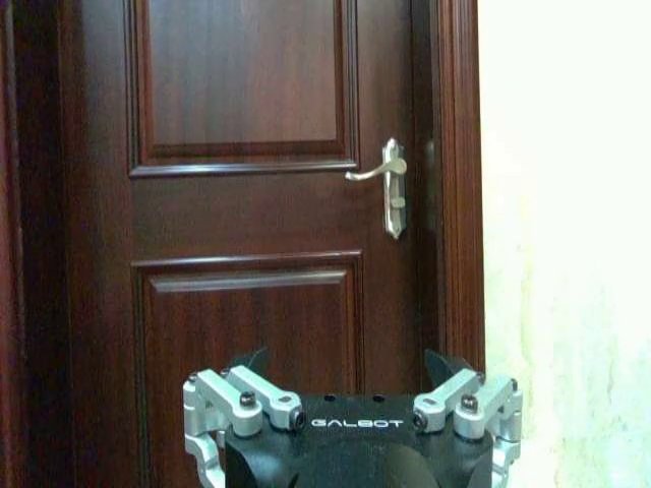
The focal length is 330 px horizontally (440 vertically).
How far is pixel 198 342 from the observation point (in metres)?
0.652

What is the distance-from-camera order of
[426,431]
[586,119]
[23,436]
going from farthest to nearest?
[586,119]
[23,436]
[426,431]

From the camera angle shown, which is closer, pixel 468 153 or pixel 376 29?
pixel 468 153

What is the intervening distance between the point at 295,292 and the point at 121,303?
33.6 cm

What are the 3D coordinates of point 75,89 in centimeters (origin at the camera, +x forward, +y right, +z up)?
(62.5, -48.3, 22.4)

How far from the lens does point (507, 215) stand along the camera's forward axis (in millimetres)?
588

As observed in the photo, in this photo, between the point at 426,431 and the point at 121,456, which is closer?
the point at 426,431

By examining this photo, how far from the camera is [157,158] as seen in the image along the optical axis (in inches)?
25.21

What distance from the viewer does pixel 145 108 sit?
63.8 cm

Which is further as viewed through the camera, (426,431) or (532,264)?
(532,264)

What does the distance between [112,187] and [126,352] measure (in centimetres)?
24.1

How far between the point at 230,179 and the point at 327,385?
0.363 meters

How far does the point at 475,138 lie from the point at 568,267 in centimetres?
25.0

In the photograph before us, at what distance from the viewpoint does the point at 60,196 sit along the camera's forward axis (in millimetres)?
602

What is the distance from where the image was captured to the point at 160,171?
641 mm

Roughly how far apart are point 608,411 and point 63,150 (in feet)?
3.506

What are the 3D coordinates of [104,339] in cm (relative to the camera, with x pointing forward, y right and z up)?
(63.7, -43.7, -13.3)

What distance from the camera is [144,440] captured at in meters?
0.648

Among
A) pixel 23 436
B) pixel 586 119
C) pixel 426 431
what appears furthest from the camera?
pixel 586 119

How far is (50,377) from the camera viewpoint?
1.905ft

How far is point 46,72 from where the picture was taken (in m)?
0.582

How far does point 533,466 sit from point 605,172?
1.383 ft

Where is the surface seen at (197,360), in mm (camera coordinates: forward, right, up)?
(651, -260, -167)
